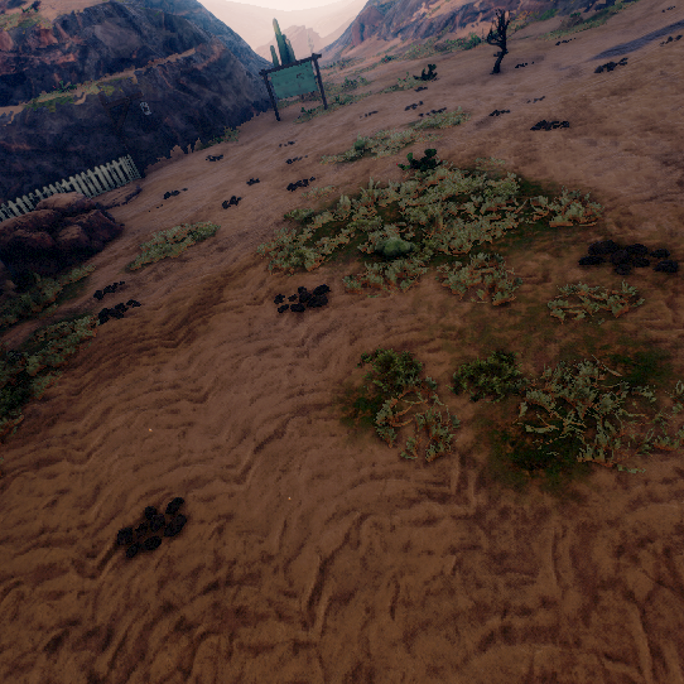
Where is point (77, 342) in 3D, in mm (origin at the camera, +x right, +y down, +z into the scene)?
(-4421, 10, 6537)

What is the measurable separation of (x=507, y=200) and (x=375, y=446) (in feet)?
17.2

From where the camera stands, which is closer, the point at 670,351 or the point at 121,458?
the point at 670,351

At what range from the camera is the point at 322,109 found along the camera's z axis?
19494 mm

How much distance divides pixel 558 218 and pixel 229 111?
69.6 feet

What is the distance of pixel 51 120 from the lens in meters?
16.8

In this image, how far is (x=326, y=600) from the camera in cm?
282

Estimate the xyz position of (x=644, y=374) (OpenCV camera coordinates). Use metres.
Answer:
(2.64, 0.28, 3.67)

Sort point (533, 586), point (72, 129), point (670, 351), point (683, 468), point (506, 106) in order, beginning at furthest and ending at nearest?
point (72, 129)
point (506, 106)
point (670, 351)
point (683, 468)
point (533, 586)

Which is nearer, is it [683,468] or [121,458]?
[683,468]

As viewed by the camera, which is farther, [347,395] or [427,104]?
[427,104]

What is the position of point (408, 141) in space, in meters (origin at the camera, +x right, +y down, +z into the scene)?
(1.78, -5.48, 11.17)

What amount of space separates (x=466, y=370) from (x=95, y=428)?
14.2 ft

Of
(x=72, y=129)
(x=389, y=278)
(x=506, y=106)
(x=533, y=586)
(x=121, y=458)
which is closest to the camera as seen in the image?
(x=533, y=586)

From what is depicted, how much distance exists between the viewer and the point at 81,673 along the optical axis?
2792mm

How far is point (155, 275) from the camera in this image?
320 inches

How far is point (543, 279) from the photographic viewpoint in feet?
16.7

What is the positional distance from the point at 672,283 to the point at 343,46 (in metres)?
55.1

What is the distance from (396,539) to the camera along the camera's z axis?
3031 millimetres

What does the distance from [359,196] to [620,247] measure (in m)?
5.16

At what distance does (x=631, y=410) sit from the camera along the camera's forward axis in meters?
3.42

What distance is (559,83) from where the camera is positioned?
1170 cm

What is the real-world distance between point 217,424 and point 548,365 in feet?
11.5
